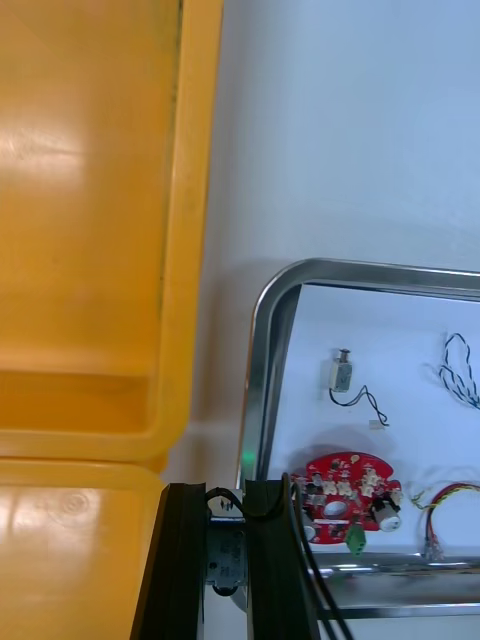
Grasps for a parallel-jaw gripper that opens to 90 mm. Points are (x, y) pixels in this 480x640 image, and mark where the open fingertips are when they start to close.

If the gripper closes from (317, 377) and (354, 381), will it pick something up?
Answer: Yes

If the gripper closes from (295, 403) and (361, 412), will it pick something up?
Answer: No

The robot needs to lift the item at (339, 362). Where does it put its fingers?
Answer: [[314, 370], [359, 378]]

